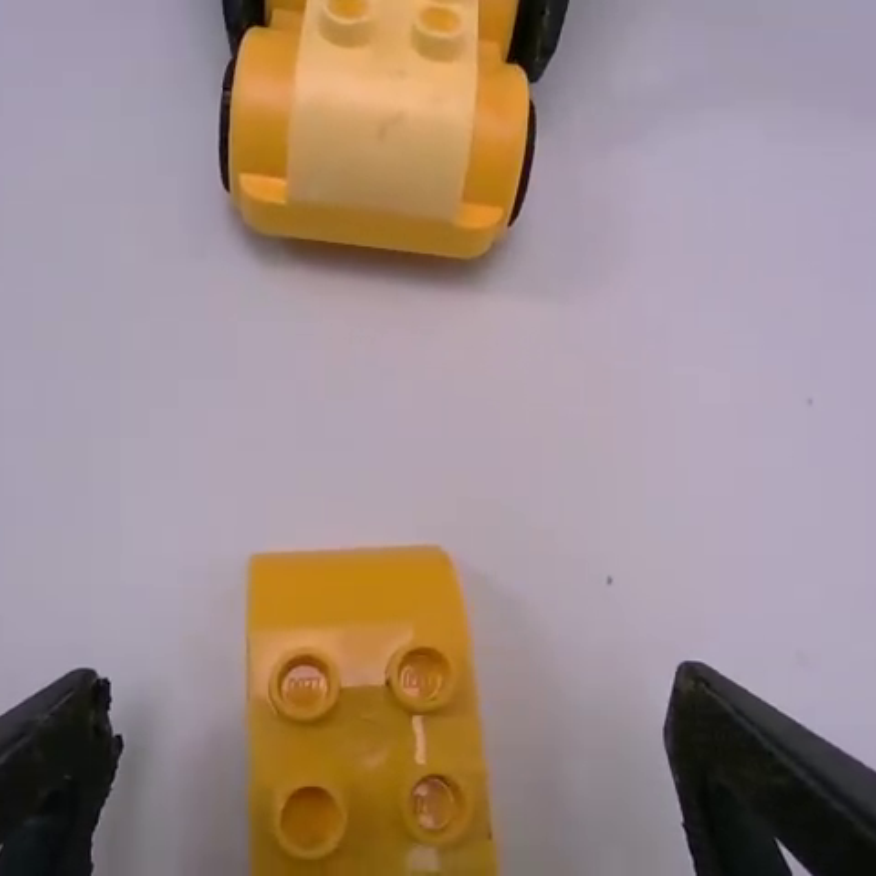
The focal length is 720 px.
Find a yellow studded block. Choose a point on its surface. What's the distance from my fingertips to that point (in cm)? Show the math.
Where the fingertips would meet: at (390, 708), depth ≈ 9.5 cm
Yellow studded block: at (369, 783), depth ≈ 9.2 cm
Ahead = object depth − fingertip depth = 9.2 − 9.5 = -0.3 cm
Right of the fingertips ≈ -0.3 cm
Down from the fingertips ≈ 0.9 cm
Distance = √(ahead² + right² + down²) = √((-0.3)² + (-0.3)² + 0.9²) = 1.0 cm
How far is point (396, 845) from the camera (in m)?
0.09
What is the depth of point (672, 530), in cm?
13.8
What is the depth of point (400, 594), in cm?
10.5
